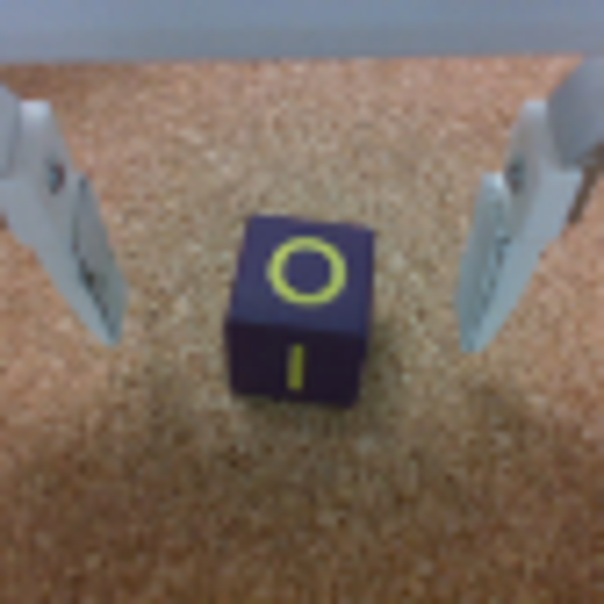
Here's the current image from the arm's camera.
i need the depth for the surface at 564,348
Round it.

22 centimetres from the camera.

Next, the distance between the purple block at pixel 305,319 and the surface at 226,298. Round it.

My estimate is 5 centimetres.

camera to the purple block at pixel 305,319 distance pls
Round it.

I'd estimate 18 centimetres.

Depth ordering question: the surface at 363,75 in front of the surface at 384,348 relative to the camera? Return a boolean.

false

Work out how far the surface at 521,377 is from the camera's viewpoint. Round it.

Looks like 21 centimetres.

